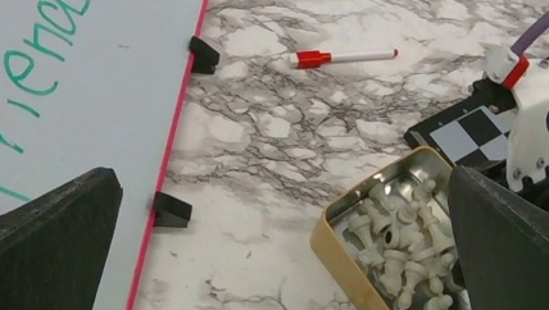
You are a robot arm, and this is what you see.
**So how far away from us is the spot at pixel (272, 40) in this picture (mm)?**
534 millimeters or so.

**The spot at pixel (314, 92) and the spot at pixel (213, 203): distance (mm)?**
approx 143 millimeters

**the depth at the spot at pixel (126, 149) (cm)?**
I'd estimate 39.6 centimeters.

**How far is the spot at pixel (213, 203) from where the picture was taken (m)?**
0.444 meters from the camera.

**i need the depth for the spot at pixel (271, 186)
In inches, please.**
Around 18.0 inches.

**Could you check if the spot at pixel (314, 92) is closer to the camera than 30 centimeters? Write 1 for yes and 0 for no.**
0

